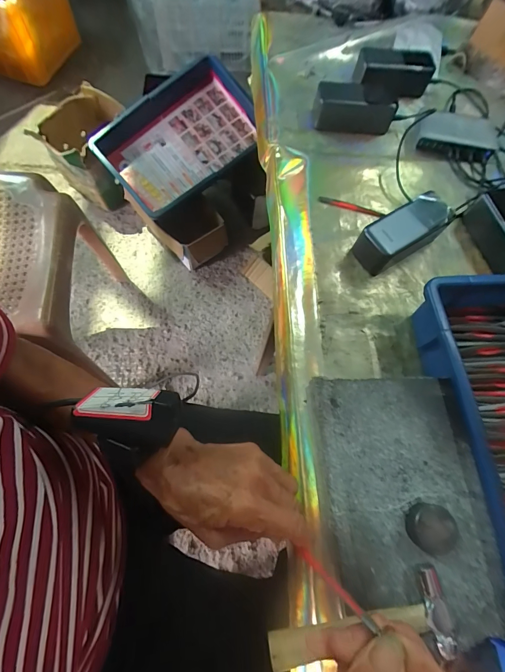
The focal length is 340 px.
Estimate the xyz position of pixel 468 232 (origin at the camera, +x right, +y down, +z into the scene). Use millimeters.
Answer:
(313, -151, 488)

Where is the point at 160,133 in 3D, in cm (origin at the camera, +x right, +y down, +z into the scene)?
(-25.2, -55.4, 92.0)

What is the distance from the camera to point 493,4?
1.817 feet

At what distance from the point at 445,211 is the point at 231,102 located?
0.74m

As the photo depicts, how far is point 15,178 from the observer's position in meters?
0.63

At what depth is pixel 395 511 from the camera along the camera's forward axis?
1.033 feet

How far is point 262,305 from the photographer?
3.360 ft

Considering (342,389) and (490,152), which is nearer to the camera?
(342,389)

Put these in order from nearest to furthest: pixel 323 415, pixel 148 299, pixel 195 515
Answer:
pixel 195 515, pixel 323 415, pixel 148 299

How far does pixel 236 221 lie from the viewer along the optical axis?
1.06 metres

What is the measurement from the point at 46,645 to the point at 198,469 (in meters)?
0.15

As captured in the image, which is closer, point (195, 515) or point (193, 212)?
point (195, 515)

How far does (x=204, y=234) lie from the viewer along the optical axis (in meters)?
0.91

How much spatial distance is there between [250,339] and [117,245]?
1.669ft

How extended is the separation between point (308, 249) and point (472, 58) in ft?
1.72

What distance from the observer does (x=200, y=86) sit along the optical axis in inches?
34.71

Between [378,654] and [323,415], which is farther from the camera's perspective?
[323,415]

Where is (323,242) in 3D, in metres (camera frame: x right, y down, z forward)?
(0.100, -0.132, 0.473)

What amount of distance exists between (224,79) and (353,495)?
99.6 centimetres

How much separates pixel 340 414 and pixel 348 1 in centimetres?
77.6

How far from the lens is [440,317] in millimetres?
370

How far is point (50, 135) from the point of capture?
0.97m

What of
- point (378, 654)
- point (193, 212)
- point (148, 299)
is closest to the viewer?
point (378, 654)
